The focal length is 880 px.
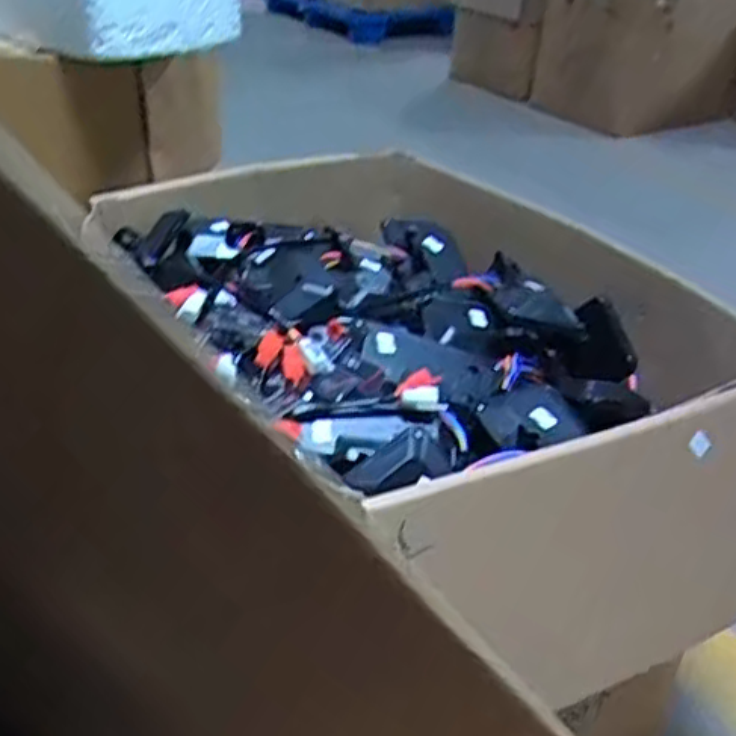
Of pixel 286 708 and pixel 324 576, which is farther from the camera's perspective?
pixel 286 708

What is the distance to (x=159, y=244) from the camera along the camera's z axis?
0.985m

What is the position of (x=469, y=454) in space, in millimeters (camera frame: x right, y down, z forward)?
(90, 77, 792)

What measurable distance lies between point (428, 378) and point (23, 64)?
0.747 metres

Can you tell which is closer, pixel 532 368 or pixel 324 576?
pixel 324 576

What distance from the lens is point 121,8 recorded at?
1.080m

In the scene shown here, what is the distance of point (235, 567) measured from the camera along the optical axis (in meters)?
0.487

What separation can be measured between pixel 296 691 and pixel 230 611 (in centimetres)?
6.0

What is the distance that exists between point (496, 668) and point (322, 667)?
10.8 cm

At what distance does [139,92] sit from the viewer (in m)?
1.194

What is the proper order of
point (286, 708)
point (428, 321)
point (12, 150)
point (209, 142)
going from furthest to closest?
point (209, 142) → point (428, 321) → point (286, 708) → point (12, 150)

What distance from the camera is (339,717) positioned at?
506 millimetres

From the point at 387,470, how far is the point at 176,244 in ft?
1.550

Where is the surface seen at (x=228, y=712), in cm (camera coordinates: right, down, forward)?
(-8.7, 21.4, 55.4)

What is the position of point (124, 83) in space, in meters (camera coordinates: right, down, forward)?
(-0.335, -0.391, 1.178)

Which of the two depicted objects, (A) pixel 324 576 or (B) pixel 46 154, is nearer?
(A) pixel 324 576

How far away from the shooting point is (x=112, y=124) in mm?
1197

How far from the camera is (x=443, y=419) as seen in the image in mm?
782

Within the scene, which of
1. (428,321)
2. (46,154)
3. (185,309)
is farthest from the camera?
(46,154)

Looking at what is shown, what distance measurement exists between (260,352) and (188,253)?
0.892 feet

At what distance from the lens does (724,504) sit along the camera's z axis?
72.2 centimetres

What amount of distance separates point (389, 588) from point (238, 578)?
0.102 metres

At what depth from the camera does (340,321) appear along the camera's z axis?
886 millimetres
